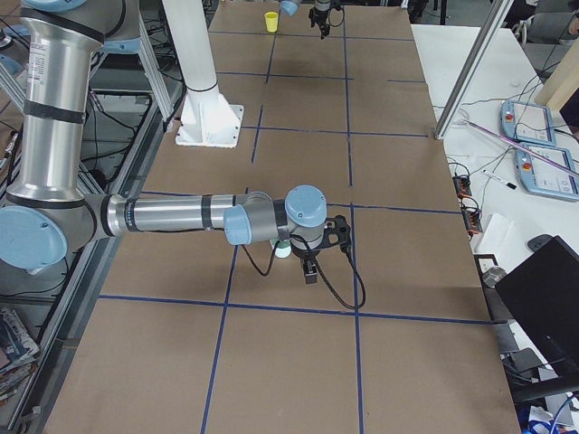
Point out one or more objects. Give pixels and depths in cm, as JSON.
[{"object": "stack of magazines", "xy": [19, 352], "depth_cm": 151.9}, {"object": "small metal cup", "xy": [492, 276], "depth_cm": 108.8}, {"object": "aluminium frame post", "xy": [469, 77], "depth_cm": 118.3}, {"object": "black laptop", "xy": [540, 297], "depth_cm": 84.1}, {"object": "black computer mouse", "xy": [536, 242], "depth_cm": 121.6}]
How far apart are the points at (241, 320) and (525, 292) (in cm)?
78.5
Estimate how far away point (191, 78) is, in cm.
123.6
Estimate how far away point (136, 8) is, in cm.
66.8
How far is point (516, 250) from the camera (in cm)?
125.3
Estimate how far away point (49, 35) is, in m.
0.52
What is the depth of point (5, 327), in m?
1.58
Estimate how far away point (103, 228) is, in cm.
71.2
